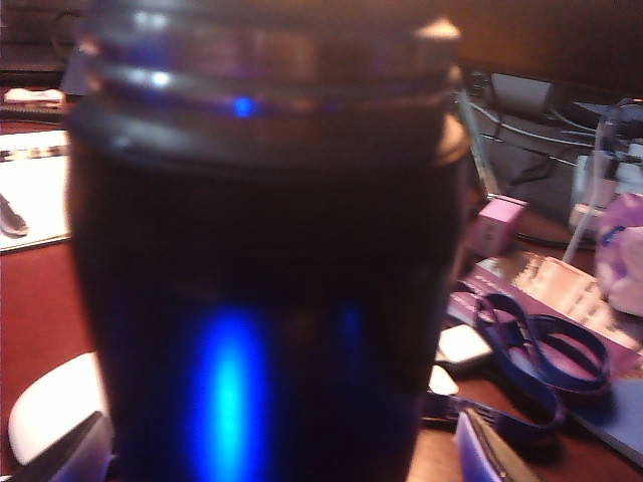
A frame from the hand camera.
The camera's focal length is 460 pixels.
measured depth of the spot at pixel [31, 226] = 373 mm.
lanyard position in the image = [523, 367]
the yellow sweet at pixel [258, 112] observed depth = Not in this picture.
